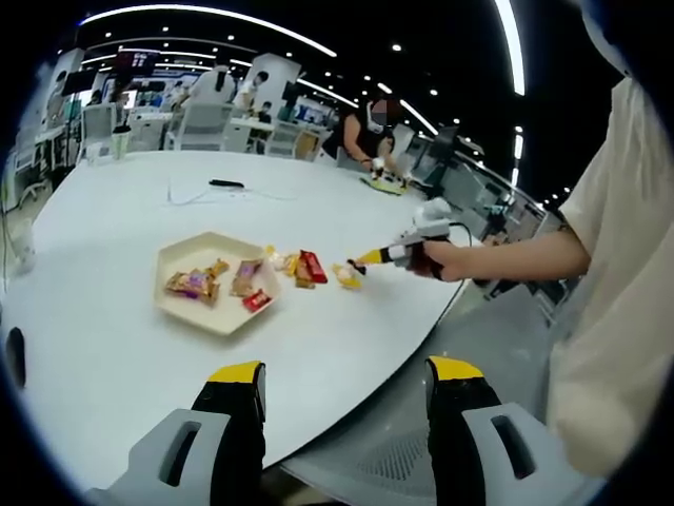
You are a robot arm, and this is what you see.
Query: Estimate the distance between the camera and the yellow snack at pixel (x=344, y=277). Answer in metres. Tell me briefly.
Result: Estimated at 0.464 m.
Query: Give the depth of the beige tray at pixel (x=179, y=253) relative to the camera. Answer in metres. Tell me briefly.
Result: Roughly 0.309 m from the viewpoint.
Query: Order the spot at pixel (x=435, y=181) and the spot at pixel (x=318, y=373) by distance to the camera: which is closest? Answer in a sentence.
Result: The spot at pixel (x=318, y=373) is in front.
